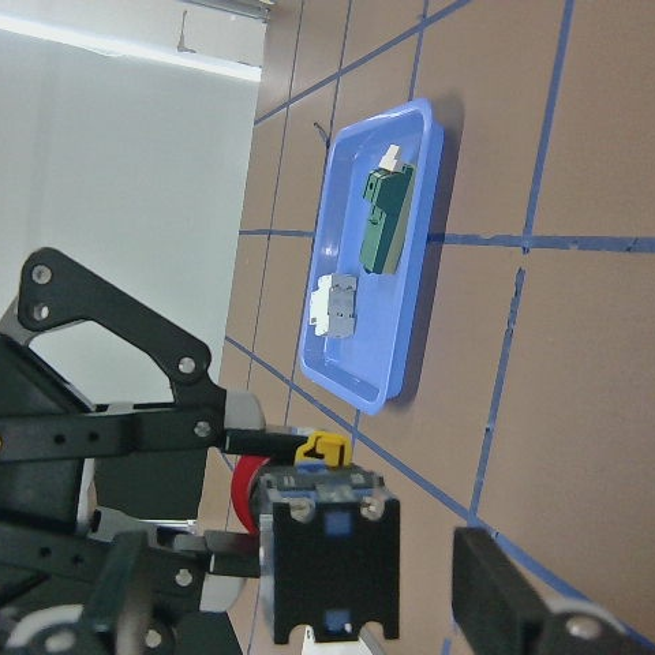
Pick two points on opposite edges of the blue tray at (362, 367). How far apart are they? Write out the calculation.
Physical size ~ 33.2 cm
Opposite edges: (344, 399), (392, 109)
Apparent size = sqrt((392 - 344)**2 + (399 - 109)**2) = 294 px
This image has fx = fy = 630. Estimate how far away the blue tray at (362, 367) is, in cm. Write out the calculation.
Distance = focal length * physical size / apparent size = 630 * 33.2 / 294 = 71.1 cm
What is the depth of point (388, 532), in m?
0.150
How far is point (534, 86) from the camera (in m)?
0.524
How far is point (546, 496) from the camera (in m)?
0.465
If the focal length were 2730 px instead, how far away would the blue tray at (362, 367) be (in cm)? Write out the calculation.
Distance = focal length * physical size / apparent size = 2730 * 33.2 / 294 = 308.3 cm
